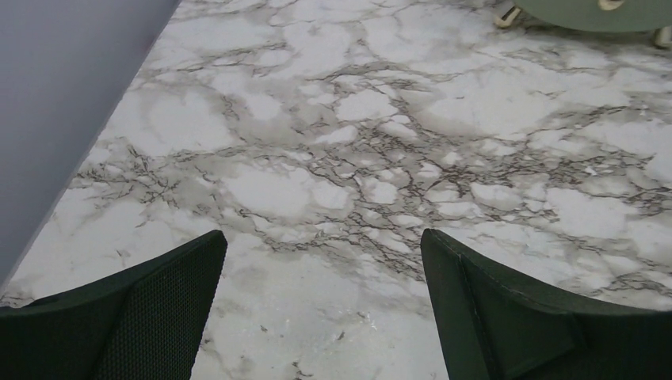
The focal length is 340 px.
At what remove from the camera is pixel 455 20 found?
1.268ft

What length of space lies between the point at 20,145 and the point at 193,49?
19.6 centimetres

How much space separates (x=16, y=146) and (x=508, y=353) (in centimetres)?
41.4

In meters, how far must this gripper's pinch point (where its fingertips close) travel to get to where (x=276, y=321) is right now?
0.13

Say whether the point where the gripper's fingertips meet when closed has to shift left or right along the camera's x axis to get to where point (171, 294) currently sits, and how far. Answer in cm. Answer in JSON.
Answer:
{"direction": "left", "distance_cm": 4.3}

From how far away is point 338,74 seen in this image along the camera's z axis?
359mm

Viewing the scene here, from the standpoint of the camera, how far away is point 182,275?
0.359 feet

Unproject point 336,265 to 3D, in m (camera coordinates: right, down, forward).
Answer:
(-0.002, 0.054, 0.261)

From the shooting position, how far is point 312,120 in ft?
1.09

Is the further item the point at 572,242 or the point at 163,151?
the point at 163,151

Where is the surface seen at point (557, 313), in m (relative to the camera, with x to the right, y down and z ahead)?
(0.039, 0.021, 0.061)

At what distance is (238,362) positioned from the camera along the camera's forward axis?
23.4 centimetres

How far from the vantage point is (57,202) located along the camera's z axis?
1.081 feet

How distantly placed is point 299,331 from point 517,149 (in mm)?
235

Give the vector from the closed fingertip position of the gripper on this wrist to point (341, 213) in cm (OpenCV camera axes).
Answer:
(1.0, -0.3, 13.3)

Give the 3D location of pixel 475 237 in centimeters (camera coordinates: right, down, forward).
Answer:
(10.5, 3.3, 26.3)

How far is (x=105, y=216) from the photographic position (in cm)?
29.9

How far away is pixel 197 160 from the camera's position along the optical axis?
1.052 ft

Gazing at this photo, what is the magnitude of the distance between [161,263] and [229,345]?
0.16m

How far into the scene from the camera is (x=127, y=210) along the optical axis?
30.0cm

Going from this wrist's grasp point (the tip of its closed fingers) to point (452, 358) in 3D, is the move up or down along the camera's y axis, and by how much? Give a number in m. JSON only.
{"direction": "down", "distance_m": 0.036}

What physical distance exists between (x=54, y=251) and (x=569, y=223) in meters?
0.42

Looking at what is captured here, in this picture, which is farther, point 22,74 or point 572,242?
point 22,74

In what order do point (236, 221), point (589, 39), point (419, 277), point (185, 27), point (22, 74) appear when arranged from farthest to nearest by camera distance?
point (185, 27), point (589, 39), point (22, 74), point (236, 221), point (419, 277)

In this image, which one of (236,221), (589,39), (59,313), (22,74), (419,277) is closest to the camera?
(59,313)

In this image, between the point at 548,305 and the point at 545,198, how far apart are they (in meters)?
0.24

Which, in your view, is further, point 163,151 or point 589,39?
point 589,39
